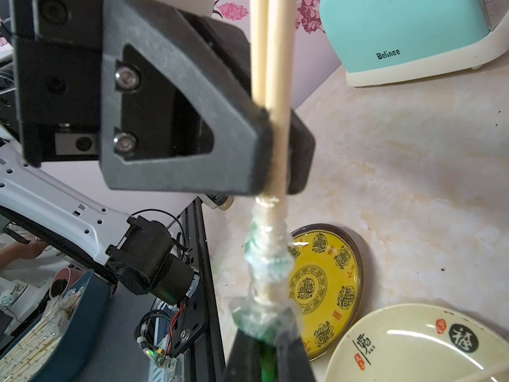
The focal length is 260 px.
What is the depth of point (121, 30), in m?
0.084
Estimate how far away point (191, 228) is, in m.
0.636
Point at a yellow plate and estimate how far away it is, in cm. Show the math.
Position in the image: (326, 276)
Edge pixels: (325, 224), (325, 351)
Span in pixels = 351 - 224 = 127 px
Physical span ~ 13.4 cm
Depth = focal length * physical span / span in pixels = 260 * 13.4 / 127 = 27.4 cm
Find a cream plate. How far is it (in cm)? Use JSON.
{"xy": [412, 346], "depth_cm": 20.9}
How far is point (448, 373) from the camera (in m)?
0.187
